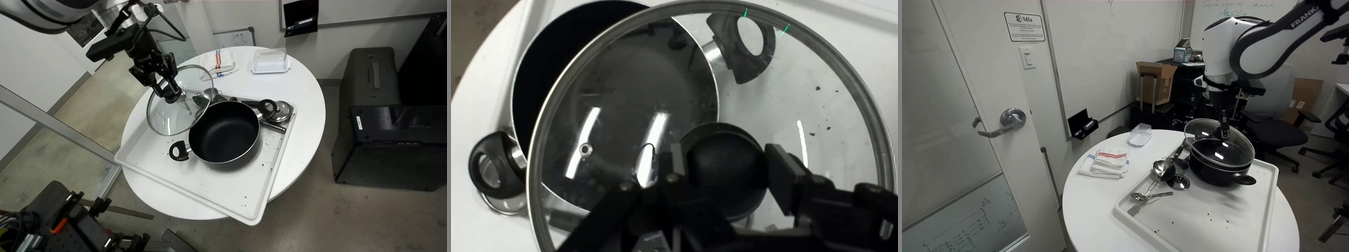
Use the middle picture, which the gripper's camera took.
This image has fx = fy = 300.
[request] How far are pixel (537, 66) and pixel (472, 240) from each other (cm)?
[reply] ~34.4 cm.
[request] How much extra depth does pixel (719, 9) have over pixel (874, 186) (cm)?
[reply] ~11.1 cm.
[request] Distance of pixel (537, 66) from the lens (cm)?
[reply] ~37.3 cm.
